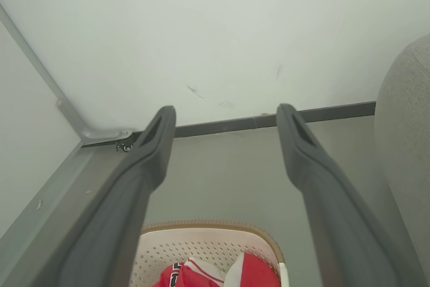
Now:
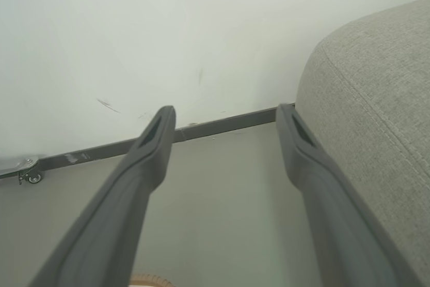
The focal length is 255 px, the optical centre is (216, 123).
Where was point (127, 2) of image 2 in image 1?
[226, 4]
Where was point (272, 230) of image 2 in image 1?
hidden
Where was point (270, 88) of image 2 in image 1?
[346, 86]
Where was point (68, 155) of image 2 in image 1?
hidden
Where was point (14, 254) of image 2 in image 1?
hidden
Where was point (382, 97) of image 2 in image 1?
out of view
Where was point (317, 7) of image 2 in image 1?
[404, 11]
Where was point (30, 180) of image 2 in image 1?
[124, 149]
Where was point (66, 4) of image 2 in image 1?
[176, 5]
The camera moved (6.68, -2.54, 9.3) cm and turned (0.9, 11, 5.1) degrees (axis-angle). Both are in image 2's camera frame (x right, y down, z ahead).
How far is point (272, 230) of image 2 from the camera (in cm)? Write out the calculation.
Same point in image 1: hidden, so can't triangulate
Depth by eye ≈ 51.0 cm
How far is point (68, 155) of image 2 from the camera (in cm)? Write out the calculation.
Same point in image 1: hidden, so can't triangulate
Depth by eye ≈ 80.0 cm
